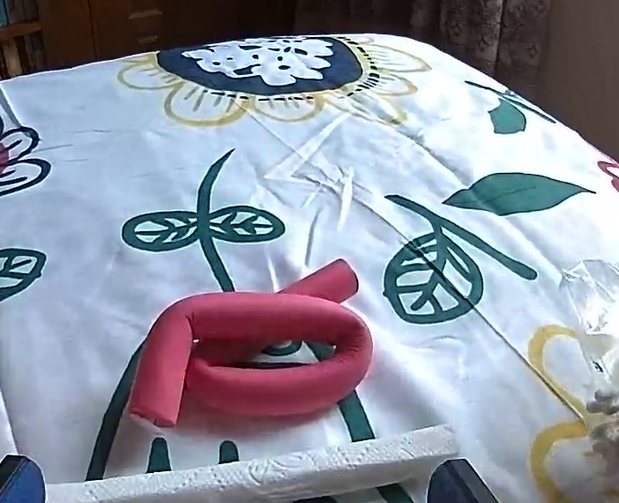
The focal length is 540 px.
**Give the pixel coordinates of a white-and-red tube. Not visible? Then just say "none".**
none

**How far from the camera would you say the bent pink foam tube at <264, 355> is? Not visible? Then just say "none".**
Depth: 0.185 metres.

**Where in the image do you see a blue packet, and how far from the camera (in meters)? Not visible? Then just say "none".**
none

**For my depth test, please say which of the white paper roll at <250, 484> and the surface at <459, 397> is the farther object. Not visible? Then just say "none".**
The surface at <459, 397> is farther.

